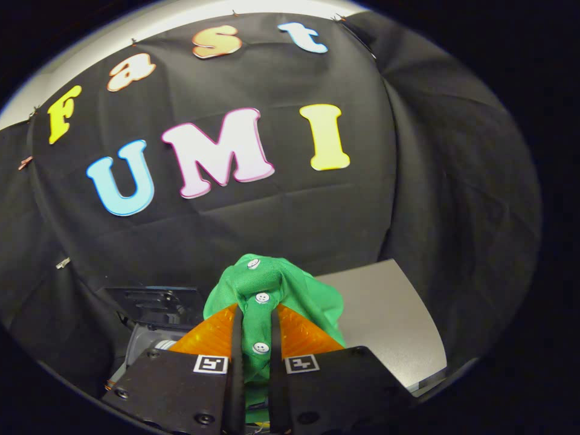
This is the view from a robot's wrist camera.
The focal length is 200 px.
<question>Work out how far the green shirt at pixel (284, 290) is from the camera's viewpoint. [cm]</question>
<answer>13.8 centimetres</answer>
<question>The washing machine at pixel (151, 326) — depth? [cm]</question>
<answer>45.0 centimetres</answer>
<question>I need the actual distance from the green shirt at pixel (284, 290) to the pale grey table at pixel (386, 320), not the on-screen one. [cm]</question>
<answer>24.1 centimetres</answer>
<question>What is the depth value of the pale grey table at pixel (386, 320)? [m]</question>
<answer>0.254 metres</answer>
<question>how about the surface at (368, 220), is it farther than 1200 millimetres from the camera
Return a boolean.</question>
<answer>false</answer>
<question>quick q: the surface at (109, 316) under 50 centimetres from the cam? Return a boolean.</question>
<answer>false</answer>
